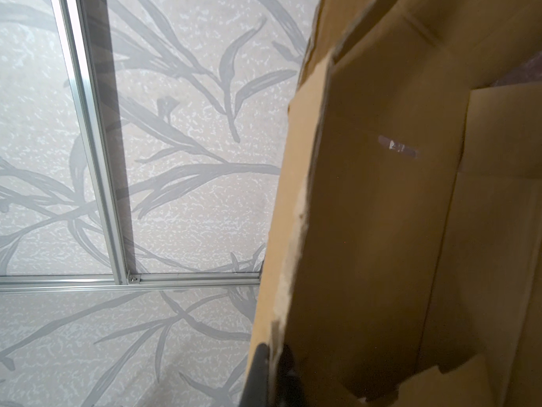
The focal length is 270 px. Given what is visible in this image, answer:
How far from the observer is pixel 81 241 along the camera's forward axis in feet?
2.153

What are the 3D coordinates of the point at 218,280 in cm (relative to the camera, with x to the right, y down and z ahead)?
(-16.4, 22.5, 82.9)

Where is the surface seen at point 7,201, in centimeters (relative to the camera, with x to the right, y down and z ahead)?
(-55.0, -0.3, 55.3)

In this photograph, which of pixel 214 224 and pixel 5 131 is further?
pixel 214 224

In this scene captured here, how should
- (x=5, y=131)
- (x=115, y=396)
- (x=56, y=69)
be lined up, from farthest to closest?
1. (x=115, y=396)
2. (x=5, y=131)
3. (x=56, y=69)

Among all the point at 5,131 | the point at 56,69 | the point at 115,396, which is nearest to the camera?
the point at 56,69

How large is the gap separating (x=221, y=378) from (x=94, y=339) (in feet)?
1.087

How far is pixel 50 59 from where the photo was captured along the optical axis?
1.351 feet

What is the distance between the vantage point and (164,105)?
0.487 m

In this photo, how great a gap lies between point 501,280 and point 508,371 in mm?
49

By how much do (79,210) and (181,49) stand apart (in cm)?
41.2

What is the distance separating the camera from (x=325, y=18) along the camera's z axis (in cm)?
11.6

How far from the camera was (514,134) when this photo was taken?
0.526ft

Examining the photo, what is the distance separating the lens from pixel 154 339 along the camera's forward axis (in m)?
0.695

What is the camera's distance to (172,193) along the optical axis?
2.022 feet

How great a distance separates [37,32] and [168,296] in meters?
0.628

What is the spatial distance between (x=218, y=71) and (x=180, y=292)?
1.959 feet

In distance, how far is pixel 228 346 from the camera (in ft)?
2.384

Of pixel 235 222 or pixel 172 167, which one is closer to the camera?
pixel 172 167

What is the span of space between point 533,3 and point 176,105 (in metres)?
0.473

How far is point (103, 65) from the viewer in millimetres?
429

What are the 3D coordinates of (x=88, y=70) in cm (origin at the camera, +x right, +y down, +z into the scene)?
(-27.2, -18.5, 39.5)

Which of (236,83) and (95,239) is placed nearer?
(236,83)
